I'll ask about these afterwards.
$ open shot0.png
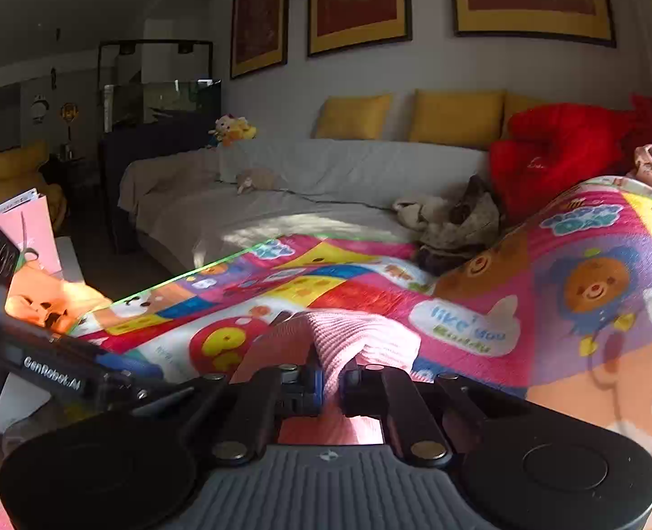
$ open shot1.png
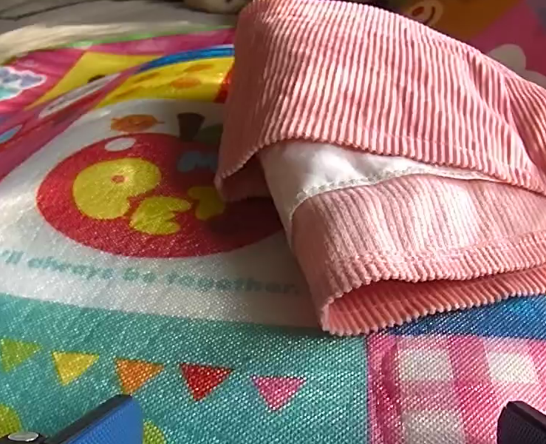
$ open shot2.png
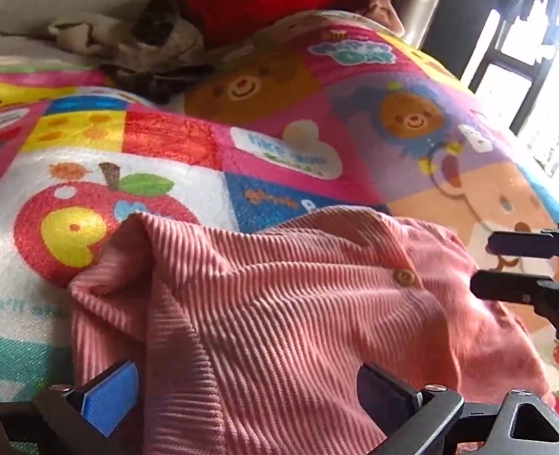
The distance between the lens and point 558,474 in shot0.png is 40 mm.
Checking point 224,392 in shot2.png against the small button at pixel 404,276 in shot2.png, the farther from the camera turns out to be the small button at pixel 404,276 in shot2.png.
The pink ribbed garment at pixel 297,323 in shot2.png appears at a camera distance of 163 mm.
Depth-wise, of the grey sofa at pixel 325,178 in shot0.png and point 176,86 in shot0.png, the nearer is the grey sofa at pixel 325,178 in shot0.png.
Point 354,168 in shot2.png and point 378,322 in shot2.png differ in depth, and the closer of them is point 378,322 in shot2.png.
